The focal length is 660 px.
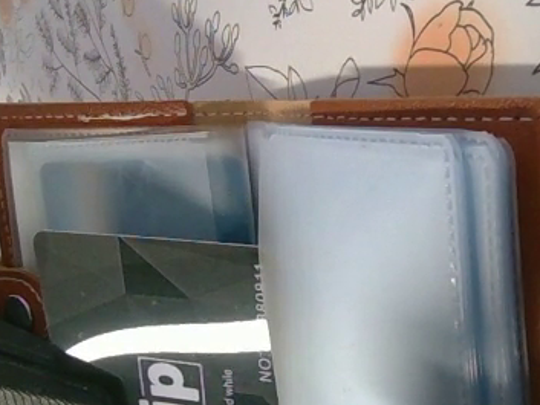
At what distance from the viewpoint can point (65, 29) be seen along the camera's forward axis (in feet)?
0.838

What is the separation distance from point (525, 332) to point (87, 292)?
0.323ft

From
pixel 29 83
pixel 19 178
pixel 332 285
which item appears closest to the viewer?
pixel 332 285

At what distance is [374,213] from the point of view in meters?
0.098

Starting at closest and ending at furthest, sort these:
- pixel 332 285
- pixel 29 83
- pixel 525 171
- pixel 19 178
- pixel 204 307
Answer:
pixel 525 171 < pixel 332 285 < pixel 204 307 < pixel 19 178 < pixel 29 83

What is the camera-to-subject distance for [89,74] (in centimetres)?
23.8

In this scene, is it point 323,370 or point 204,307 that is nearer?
point 323,370

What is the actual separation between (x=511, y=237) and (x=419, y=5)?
1.59 inches

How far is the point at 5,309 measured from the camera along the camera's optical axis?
6.59 inches

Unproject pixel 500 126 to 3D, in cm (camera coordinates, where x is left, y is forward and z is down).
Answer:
(-3.0, 8.2, -1.0)

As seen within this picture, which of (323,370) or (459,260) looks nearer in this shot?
(459,260)

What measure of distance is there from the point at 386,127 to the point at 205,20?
0.244 ft

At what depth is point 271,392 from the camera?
0.445 feet

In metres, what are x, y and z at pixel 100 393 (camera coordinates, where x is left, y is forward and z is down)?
(0.037, 0.151, 0.043)

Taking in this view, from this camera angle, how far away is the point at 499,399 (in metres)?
0.084

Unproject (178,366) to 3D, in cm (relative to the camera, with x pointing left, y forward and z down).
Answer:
(1.9, 14.5, 3.5)

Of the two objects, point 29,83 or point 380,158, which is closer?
point 380,158

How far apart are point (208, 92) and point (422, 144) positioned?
0.086 meters

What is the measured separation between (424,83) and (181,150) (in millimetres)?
59

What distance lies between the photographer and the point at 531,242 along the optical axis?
8.0cm

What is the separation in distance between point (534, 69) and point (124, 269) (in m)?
0.094

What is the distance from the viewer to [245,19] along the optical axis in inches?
5.68

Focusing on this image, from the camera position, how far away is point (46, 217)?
160mm
